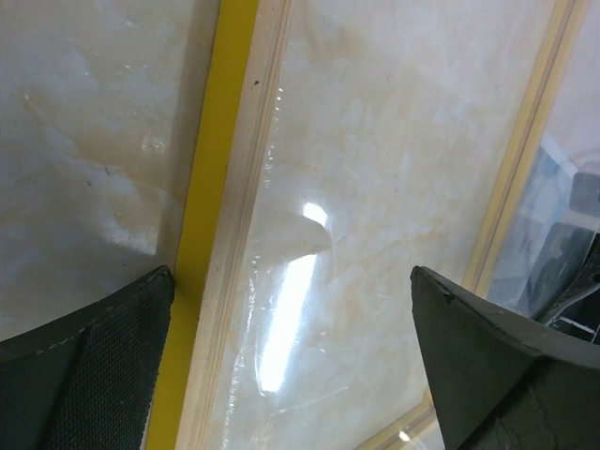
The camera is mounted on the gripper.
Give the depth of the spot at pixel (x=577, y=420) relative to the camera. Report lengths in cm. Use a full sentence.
The z-distance from the camera to the spot at pixel (x=577, y=420) is 6.3 cm.
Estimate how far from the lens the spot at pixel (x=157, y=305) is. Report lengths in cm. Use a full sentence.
Relative to the camera, the spot at pixel (x=157, y=305) sits at a depth of 12.7 cm.
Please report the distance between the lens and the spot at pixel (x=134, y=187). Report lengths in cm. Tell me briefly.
The depth of the spot at pixel (x=134, y=187) is 13.1 cm.
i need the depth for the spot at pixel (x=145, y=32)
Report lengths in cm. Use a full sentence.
The spot at pixel (x=145, y=32) appears at a camera distance of 11.8 cm.
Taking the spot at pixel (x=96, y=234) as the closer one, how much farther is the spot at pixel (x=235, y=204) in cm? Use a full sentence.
With the spot at pixel (x=96, y=234) set to zero depth, the spot at pixel (x=235, y=204) sits at 3.0 cm.
